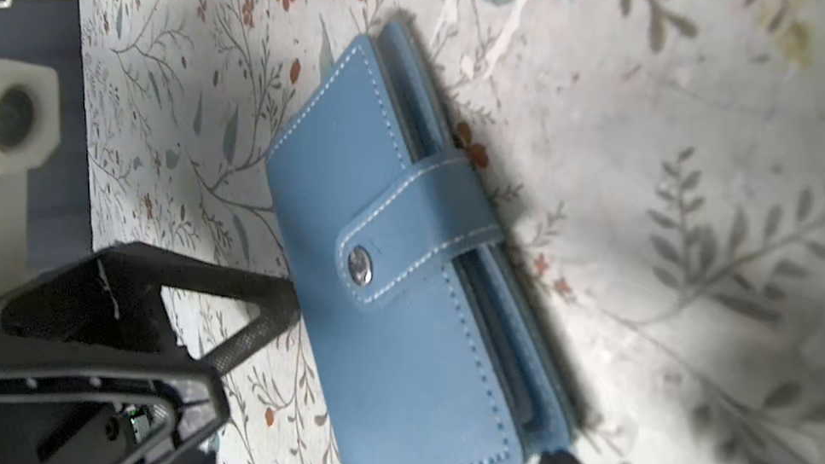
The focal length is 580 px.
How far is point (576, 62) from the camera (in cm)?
11.2
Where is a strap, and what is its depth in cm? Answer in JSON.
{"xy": [432, 217], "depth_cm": 12.6}
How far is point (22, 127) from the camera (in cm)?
18.1
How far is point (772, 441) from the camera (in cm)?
8.9
